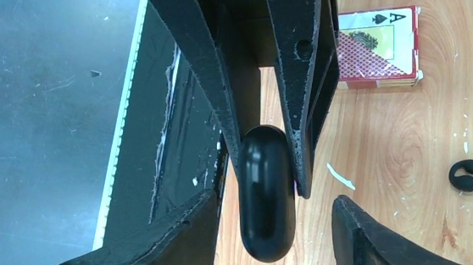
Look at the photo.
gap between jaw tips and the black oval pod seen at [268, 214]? roughly 19 millimetres
